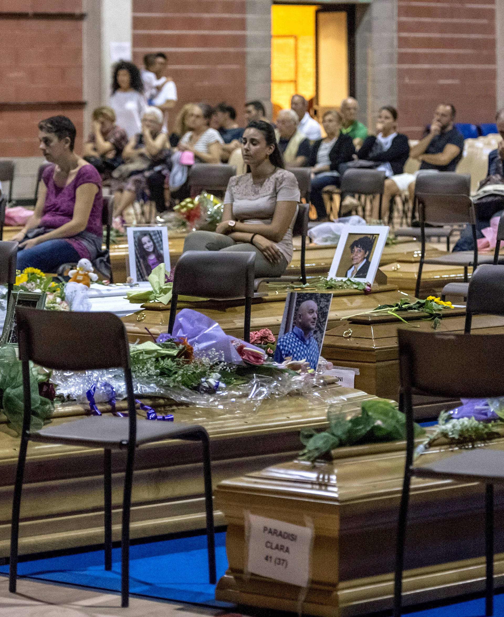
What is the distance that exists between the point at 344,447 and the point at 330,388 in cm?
173

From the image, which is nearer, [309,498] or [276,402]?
[309,498]

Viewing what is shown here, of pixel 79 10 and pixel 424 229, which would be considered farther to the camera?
pixel 79 10

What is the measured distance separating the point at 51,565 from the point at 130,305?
390cm

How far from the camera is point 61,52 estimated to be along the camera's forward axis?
20.9 meters

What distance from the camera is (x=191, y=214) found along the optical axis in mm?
13214

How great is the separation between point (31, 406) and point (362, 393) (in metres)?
1.65

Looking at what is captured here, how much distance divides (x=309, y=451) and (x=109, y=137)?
43.3 feet

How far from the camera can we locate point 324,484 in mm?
4747

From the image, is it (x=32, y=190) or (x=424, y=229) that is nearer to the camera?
(x=424, y=229)

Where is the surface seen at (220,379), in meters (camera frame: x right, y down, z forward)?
(-0.10, 0.23, 6.59)

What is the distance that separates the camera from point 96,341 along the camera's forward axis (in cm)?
485

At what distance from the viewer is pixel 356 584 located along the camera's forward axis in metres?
4.70

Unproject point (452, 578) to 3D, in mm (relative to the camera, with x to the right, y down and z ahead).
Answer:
(491, 660, 4936)

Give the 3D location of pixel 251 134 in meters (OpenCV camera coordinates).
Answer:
(0.00, -0.79, 9.23)

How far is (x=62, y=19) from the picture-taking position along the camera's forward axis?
68.3ft

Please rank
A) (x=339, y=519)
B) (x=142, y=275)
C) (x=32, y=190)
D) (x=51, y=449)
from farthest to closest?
(x=32, y=190), (x=142, y=275), (x=51, y=449), (x=339, y=519)

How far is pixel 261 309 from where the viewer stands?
29.6 ft

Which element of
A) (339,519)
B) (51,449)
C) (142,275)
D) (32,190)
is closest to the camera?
(339,519)

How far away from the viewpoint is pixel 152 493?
5923 millimetres

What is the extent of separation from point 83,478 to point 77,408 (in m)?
0.33

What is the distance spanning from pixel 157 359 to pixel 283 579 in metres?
1.98

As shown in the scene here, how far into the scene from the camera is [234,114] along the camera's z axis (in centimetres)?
1917
